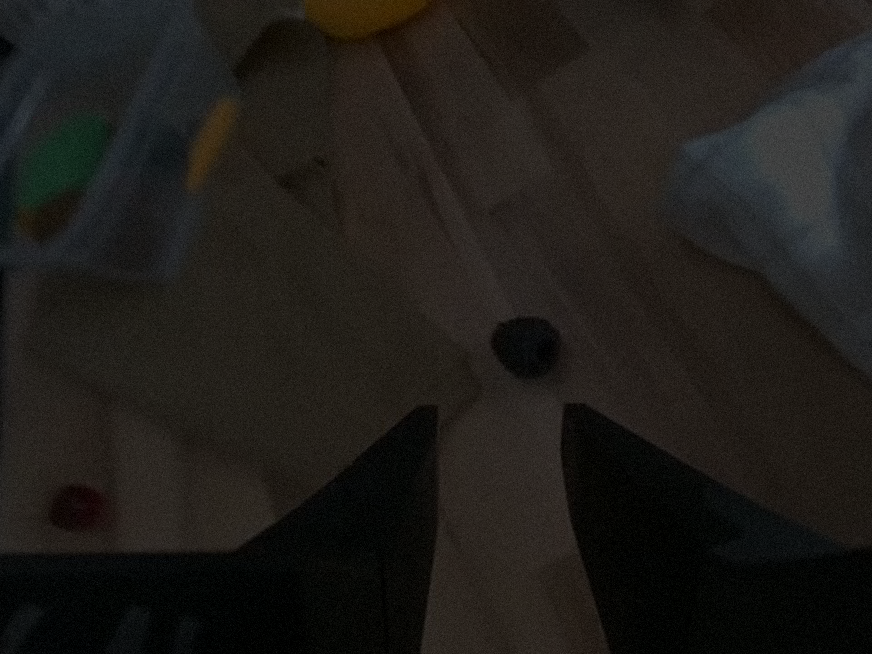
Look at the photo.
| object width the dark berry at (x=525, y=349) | 1.0 inches |
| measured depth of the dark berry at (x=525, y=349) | 8.3 inches |
